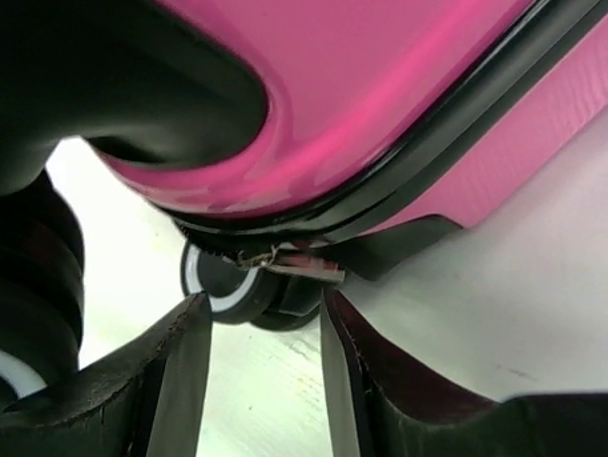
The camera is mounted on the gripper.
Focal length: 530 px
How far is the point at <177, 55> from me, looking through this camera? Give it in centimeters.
7.6cm
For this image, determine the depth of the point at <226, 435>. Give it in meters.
0.271m
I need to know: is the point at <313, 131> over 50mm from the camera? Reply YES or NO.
YES
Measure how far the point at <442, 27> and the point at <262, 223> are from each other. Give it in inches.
2.2in
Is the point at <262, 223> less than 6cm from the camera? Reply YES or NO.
NO
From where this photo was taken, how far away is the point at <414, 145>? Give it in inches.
4.7in
